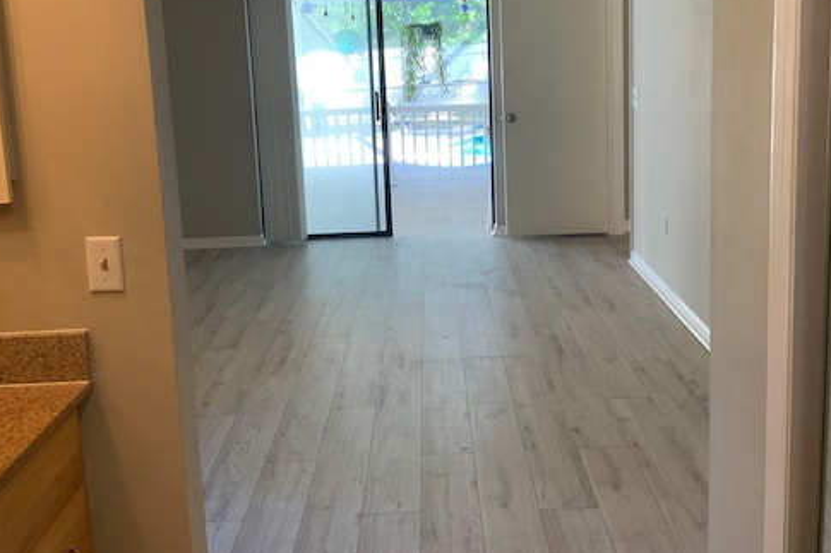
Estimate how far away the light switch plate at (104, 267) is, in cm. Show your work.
Opposite edges: (102, 236), (106, 292)
True size ≈ 10.8 cm
Size in pixels = √((106 − 102)² + (292 − 236)²) = 56 px
Focal length ≈ 790 px
Distance from the camera = focal length × true size ÷ size in pixels = 790 × 10.8 ÷ 56 = 152.4 cm
